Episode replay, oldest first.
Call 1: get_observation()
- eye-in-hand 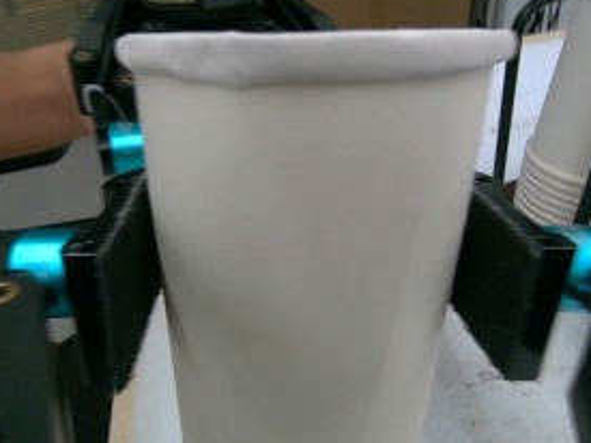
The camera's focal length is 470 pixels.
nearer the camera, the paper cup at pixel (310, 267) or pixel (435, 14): paper cup at pixel (310, 267)
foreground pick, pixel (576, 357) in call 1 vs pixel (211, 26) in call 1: pixel (211, 26) in call 1
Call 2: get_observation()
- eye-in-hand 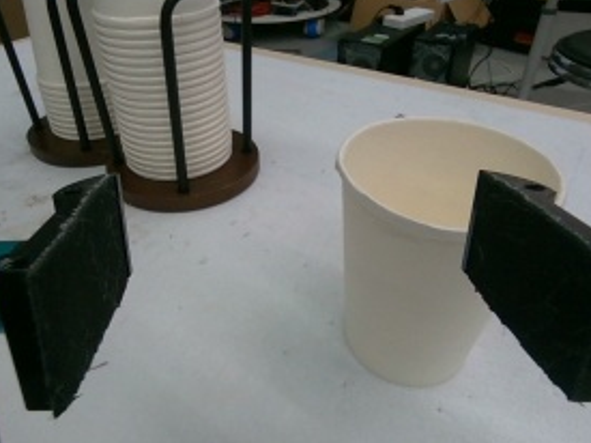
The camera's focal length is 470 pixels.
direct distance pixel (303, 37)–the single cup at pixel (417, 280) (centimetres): 317
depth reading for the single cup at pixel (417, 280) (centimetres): 16
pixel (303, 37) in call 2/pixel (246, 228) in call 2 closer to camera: pixel (246, 228) in call 2
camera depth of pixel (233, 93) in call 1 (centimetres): 6
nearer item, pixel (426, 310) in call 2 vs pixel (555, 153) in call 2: pixel (426, 310) in call 2
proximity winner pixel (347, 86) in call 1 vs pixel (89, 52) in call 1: pixel (347, 86) in call 1
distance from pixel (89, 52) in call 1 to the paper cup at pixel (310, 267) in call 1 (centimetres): 12
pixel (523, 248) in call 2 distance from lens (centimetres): 9
